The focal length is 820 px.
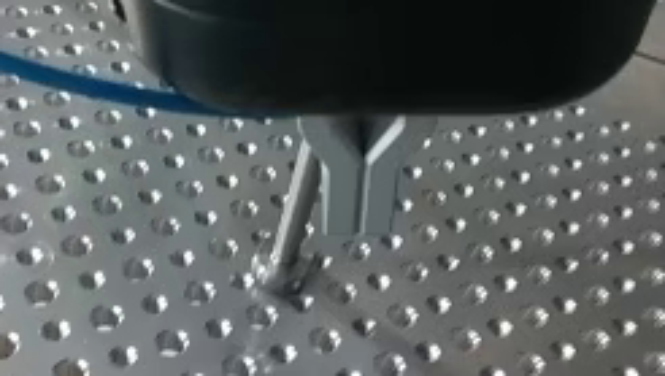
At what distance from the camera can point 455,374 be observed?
24.6 cm

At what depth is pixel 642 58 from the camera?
41.7cm

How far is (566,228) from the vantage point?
311 millimetres

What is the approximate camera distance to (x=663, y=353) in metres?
0.272

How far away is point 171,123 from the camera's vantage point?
298 mm

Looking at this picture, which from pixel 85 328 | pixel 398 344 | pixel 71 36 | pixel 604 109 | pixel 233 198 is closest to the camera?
pixel 85 328

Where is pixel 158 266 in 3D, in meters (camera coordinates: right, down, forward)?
(-0.053, 0.024, 0.249)

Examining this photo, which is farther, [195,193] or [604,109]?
[604,109]

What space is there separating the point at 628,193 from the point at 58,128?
22.0cm

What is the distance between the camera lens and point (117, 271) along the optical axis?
0.800ft

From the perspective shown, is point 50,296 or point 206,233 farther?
point 206,233

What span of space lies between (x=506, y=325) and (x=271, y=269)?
7.8 centimetres

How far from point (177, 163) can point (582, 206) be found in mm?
154

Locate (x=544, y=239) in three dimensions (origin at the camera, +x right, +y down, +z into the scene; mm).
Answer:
(77, 19, 304)

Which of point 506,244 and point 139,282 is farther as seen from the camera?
point 506,244

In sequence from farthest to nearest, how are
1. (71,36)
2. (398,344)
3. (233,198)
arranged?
(71,36)
(233,198)
(398,344)

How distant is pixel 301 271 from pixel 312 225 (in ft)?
0.067

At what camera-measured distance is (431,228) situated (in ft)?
0.955

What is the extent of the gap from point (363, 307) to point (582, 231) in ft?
0.327

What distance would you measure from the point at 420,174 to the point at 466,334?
7.3 cm

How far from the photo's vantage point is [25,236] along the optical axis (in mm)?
245

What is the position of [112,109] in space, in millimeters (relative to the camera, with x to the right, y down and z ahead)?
(-80, -29, 296)

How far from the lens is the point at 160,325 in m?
0.234
